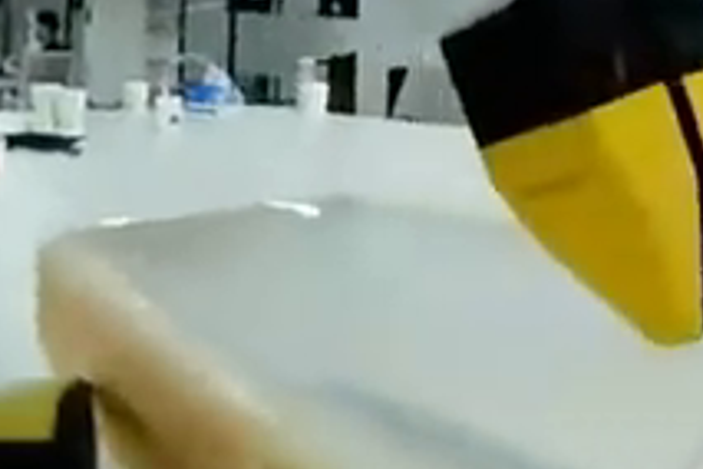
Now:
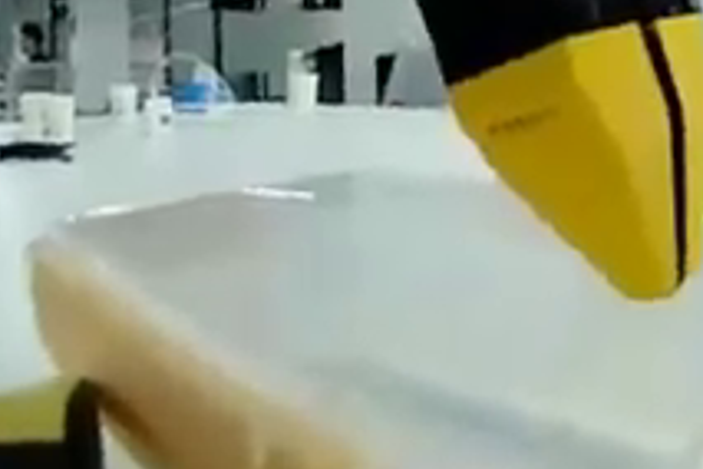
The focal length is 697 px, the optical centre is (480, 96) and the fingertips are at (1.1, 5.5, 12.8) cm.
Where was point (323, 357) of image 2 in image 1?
[314, 376]
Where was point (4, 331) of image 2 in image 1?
[2, 325]
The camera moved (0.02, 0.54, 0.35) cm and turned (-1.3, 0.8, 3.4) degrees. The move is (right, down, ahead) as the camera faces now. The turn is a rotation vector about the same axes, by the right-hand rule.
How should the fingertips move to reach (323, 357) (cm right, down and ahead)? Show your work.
Same point in image 1: (314, 376)
Lens distortion: too large to triangulate
Estimated depth ≈ 11.2 cm
Right of the camera ≈ -2.7 cm
Down from the camera ≈ 4.5 cm
Offset = (right, down, depth) − fingertips = (-2.7, 4.5, 11.2) − (1.1, 5.5, 12.8) = (-3.8, -1.0, -1.6) cm
Would closing now pinch that exact spot? maybe
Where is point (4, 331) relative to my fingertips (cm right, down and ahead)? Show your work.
Same point in image 1: (2, 325)
Lens distortion: too large to triangulate
Estimated depth ≈ 25.0 cm
Right of the camera ≈ -21.8 cm
Down from the camera ≈ 10.8 cm
Offset = (right, down, depth) − fingertips = (-21.8, 10.8, 25.0) − (1.1, 5.5, 12.8) = (-22.9, 5.3, 12.2) cm
Would closing now pinch that exact spot? no
